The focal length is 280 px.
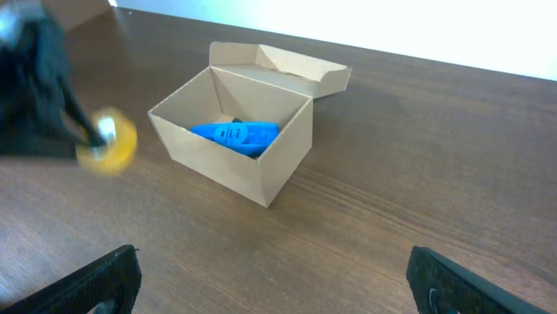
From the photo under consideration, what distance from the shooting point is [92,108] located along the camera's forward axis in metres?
0.587

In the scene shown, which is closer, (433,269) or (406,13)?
(433,269)

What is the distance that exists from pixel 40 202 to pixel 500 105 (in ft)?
2.578

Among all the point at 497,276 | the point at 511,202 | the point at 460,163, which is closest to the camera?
the point at 497,276

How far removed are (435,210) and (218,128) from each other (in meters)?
0.335

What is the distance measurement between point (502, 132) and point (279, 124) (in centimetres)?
36.4

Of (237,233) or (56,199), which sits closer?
(237,233)

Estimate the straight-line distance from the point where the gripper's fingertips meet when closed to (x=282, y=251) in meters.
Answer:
0.274

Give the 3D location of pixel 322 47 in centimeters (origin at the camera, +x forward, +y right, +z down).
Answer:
(67.7, 11.2, -26.0)

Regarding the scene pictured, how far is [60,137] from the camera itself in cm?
22.2

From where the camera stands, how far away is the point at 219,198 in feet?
1.363

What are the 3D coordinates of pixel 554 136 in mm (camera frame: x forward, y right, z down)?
(443, 441, -31)

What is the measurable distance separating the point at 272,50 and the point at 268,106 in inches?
6.20

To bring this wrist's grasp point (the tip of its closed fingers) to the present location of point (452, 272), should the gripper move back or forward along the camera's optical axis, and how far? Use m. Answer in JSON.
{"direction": "back", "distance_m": 0.022}

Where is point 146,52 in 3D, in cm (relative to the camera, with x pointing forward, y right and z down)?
(72.8, -33.5, -26.7)

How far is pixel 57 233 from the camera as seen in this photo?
0.397 metres

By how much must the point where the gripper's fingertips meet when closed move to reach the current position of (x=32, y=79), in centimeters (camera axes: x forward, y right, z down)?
(8.3, -15.5, -8.3)

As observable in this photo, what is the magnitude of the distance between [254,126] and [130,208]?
8.73 inches

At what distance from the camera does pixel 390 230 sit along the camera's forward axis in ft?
1.186

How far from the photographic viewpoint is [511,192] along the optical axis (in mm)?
384

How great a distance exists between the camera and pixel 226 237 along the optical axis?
374 mm

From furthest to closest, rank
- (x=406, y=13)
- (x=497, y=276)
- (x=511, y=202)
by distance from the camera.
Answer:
(x=406, y=13) > (x=511, y=202) > (x=497, y=276)

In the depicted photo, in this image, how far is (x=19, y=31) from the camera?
0.193 m

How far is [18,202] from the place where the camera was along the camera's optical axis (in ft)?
1.441

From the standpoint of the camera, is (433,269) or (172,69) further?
(172,69)

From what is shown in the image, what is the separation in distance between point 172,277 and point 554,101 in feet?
2.236

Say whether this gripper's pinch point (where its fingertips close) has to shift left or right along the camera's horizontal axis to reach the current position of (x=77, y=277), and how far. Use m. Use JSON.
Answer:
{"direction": "left", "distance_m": 0.049}
